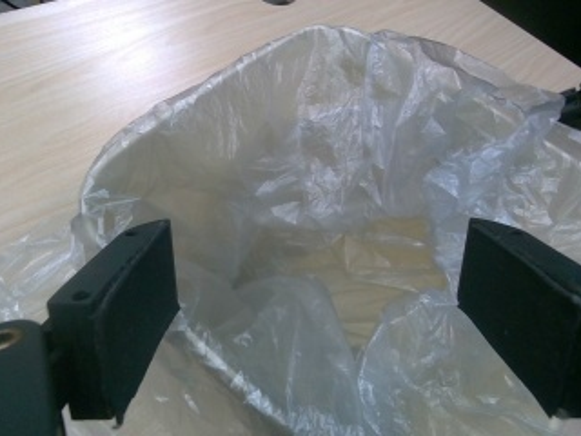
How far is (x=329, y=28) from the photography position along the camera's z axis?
7.25 inches

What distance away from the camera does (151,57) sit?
1.206ft

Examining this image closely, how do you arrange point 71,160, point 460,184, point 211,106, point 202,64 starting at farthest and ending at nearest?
point 202,64 → point 71,160 → point 460,184 → point 211,106

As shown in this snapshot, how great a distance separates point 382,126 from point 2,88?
32.0 centimetres

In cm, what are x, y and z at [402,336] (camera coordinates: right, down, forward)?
(3.7, 4.0, 13.2)

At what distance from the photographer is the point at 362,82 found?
18.6 cm

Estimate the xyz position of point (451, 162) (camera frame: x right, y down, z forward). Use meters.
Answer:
(0.072, -0.025, 0.178)

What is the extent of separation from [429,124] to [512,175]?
41mm

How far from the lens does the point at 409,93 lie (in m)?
0.182

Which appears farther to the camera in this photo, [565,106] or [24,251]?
[565,106]

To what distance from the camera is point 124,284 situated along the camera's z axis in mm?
71

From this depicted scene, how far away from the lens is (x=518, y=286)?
0.078m

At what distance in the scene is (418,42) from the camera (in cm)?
18.7

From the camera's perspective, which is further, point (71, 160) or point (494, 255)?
point (71, 160)

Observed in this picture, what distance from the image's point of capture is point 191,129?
14.9cm

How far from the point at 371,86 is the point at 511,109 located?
6.0cm

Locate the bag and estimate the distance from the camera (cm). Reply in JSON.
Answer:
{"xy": [331, 182], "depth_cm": 18.8}
